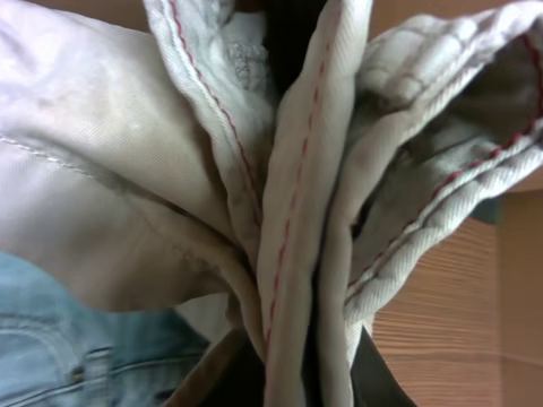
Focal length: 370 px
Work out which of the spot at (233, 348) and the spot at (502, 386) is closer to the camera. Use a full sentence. Comparing the spot at (233, 348) with the spot at (502, 386), the nearer to the camera is the spot at (233, 348).
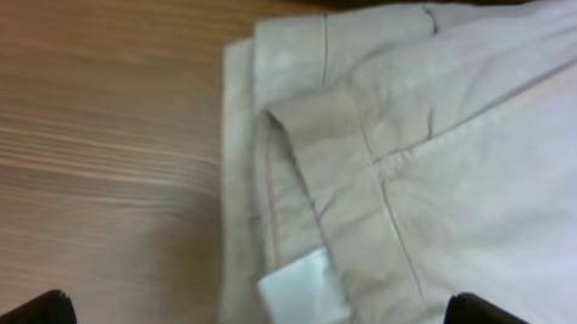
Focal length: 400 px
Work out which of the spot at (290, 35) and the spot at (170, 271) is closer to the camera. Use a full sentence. Comparing the spot at (290, 35) with the spot at (170, 271), the nearer to the camera is the spot at (290, 35).
